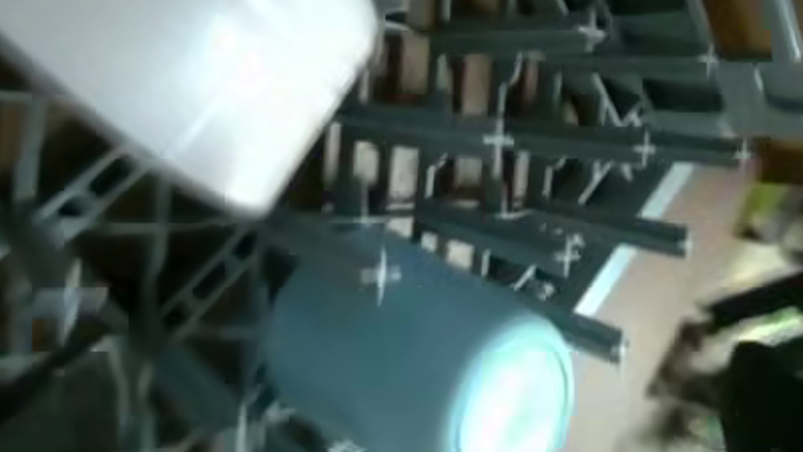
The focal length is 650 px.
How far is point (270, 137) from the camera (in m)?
0.127
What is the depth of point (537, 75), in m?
0.335
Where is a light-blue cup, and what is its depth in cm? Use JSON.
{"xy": [406, 356], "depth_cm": 18.4}
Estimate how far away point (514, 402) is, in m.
0.185
